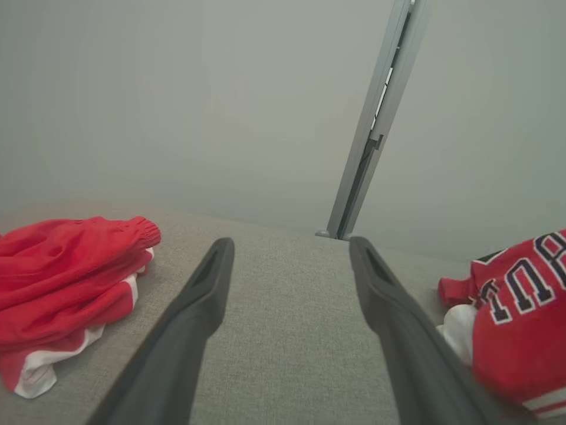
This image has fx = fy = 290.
which farther point (454, 364) or point (383, 41) ... point (383, 41)
point (22, 190) vs point (525, 80) closest ... point (525, 80)
point (42, 139) z-depth (centimeters) ... 65
est. distance point (525, 80) to point (22, 190) (centimeters) ... 117
farther from camera (point (150, 343) vs point (38, 113)) ... point (38, 113)
true distance point (42, 139) to point (383, 41) (centimeters) ... 76
